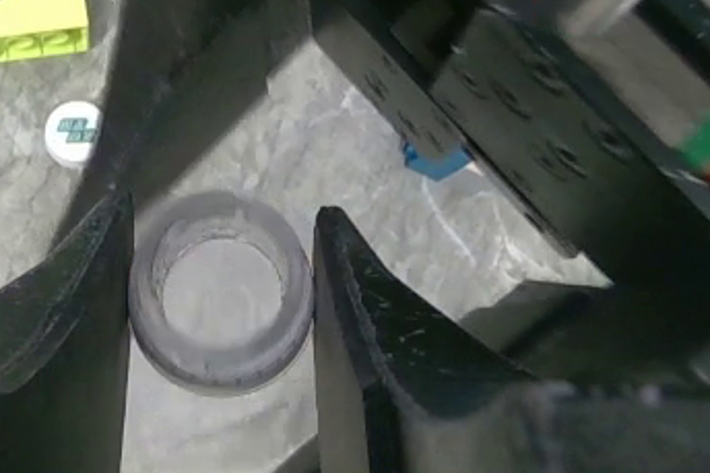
### gripper to the yellow-green block: go left or go right?
left

### How far left or right should I steer the arm to line up with the white cap? Use inches.
left 3.4

### Given the gripper's current pointing direction, how far ahead of the fingertips is the white cap? Use inches.
6.1

### How much more must the gripper move forward for its fingers to be level with the yellow-green block? Use inches.
7.3

